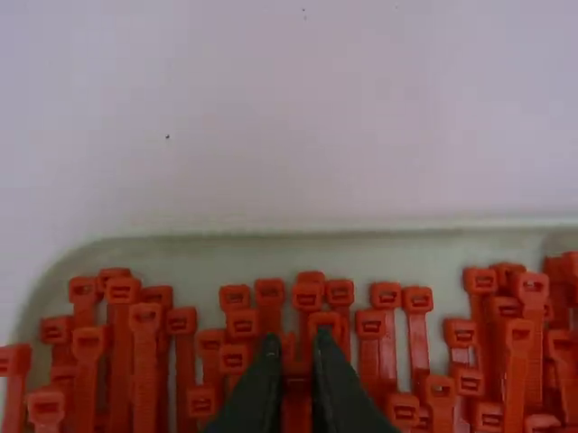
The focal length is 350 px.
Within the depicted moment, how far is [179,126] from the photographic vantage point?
0.449ft

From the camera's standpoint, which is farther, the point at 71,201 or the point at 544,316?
the point at 71,201

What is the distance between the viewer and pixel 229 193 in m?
0.130

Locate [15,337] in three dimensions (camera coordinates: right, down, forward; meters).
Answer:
(-0.086, 0.036, 0.107)

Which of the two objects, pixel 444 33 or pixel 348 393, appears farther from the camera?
pixel 444 33

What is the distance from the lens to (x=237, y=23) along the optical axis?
0.482 ft

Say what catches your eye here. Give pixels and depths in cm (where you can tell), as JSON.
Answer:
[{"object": "shallow tray", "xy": [181, 262], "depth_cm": 12.1}, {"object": "cable tie", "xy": [295, 380]}]

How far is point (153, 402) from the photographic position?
0.105 meters

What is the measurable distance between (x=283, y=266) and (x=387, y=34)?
10.3 cm

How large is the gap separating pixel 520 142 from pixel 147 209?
0.141m

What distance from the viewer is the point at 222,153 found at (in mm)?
134

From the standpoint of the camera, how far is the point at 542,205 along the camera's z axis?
124 millimetres

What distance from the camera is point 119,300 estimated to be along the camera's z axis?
110 millimetres

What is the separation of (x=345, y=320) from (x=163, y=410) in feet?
0.207

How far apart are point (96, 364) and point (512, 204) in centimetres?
14.7

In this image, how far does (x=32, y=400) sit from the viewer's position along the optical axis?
9.5 centimetres

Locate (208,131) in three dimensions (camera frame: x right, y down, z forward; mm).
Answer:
(-34, -34, 136)

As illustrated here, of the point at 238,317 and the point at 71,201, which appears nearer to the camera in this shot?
the point at 238,317
